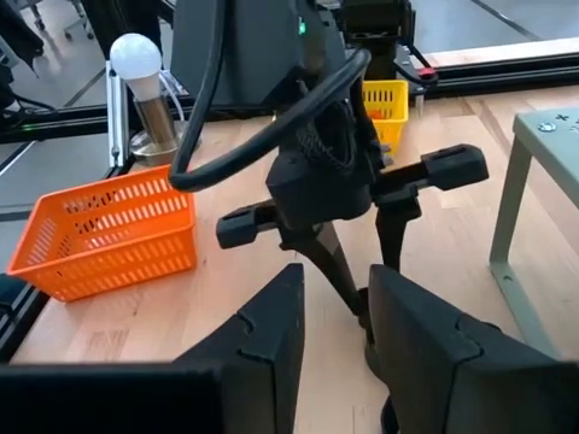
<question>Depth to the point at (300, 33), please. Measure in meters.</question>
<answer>0.15</answer>
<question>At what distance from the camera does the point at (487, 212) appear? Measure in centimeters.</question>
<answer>37</answer>
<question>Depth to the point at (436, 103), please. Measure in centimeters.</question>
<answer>55</answer>
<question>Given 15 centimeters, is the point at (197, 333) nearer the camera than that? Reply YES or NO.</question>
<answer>NO.</answer>
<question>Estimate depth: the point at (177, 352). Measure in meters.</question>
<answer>0.30</answer>
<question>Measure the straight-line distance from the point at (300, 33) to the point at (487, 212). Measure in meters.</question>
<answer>0.29</answer>
